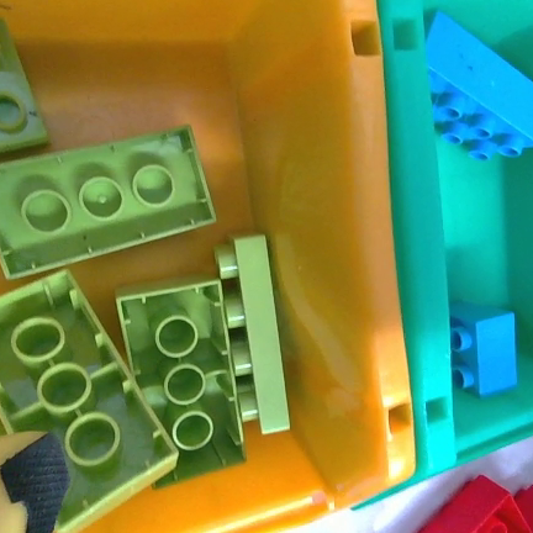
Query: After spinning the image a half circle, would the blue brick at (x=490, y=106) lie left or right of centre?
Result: Left.
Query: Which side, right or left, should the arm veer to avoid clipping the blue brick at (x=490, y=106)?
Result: Left.
